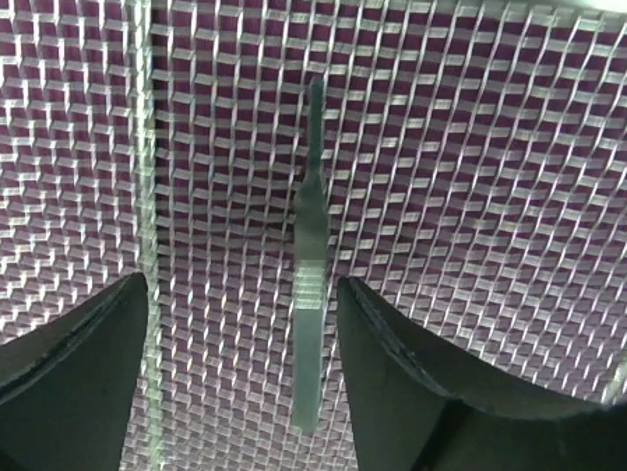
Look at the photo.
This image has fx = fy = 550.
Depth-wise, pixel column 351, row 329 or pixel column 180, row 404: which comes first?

pixel column 351, row 329

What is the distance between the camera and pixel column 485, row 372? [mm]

around 86 millimetres

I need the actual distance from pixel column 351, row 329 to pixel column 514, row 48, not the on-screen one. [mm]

around 74 millimetres

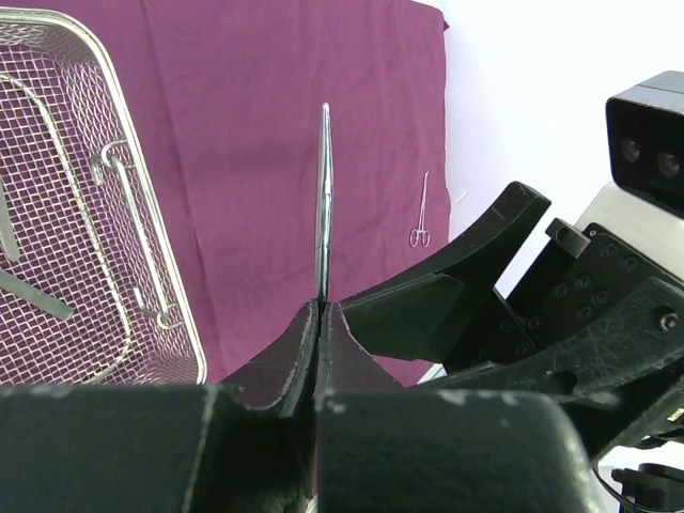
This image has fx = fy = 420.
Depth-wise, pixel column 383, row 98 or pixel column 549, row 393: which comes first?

pixel column 549, row 393

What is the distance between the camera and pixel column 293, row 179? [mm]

around 448 millimetres

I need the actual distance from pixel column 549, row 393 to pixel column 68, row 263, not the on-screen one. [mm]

around 295 millimetres

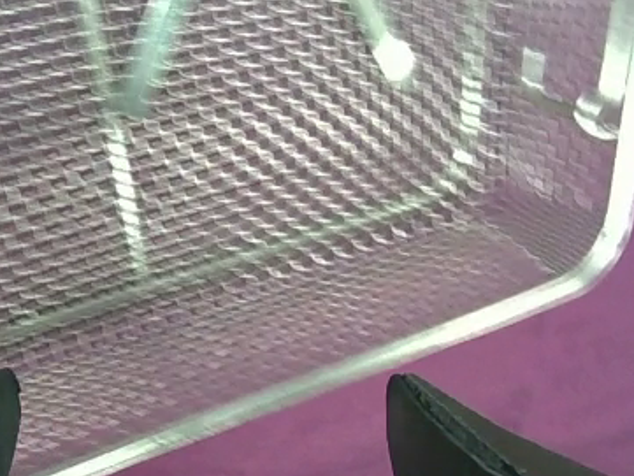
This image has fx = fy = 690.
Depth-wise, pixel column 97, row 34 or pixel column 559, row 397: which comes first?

pixel column 97, row 34

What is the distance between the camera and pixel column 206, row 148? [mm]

around 245 millimetres

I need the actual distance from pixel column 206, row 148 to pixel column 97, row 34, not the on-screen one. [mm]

around 53 millimetres

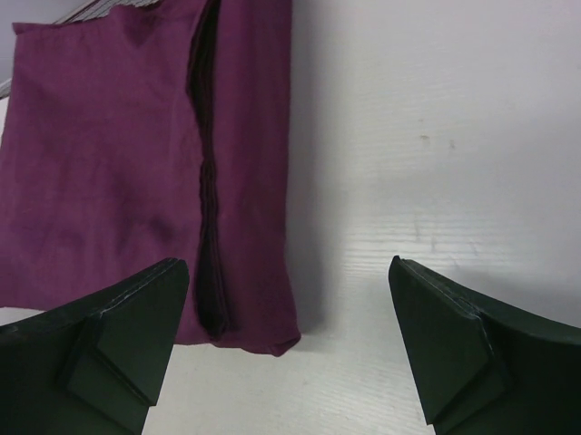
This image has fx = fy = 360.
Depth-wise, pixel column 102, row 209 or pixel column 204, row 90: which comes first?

pixel column 204, row 90

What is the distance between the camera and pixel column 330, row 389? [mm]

around 223 millimetres

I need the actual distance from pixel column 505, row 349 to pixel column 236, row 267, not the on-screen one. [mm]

around 144 millimetres

